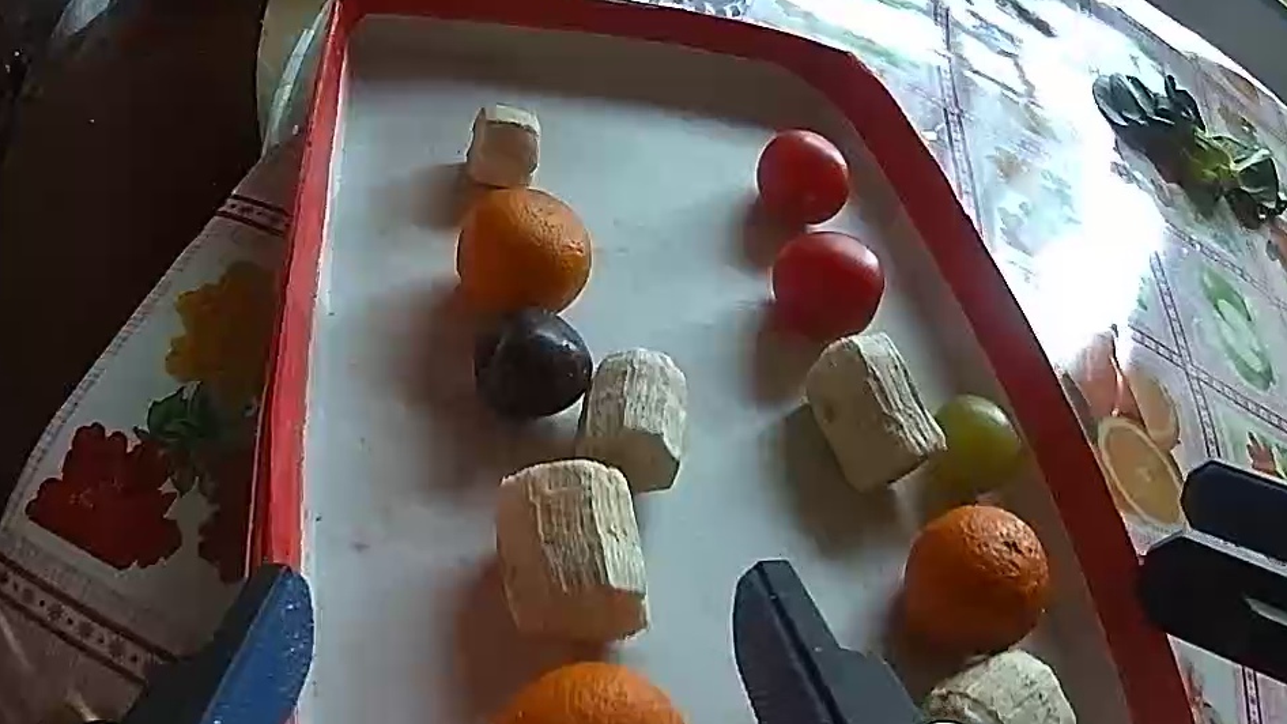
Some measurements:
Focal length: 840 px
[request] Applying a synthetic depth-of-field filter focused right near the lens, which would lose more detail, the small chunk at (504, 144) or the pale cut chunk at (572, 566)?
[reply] the small chunk
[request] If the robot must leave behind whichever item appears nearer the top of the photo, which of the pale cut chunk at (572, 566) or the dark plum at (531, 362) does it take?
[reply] the pale cut chunk
